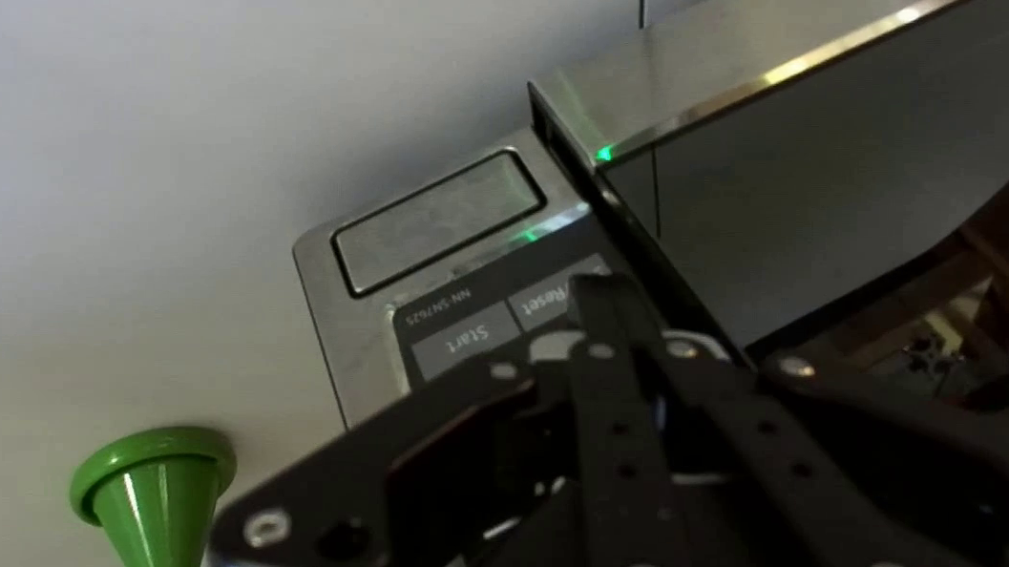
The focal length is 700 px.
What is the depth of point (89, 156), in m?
0.205
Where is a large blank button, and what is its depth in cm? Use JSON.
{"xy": [440, 221], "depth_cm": 21.4}
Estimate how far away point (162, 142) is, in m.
0.210
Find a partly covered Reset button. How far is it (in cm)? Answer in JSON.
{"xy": [537, 301], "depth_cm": 19.2}
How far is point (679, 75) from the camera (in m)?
0.206
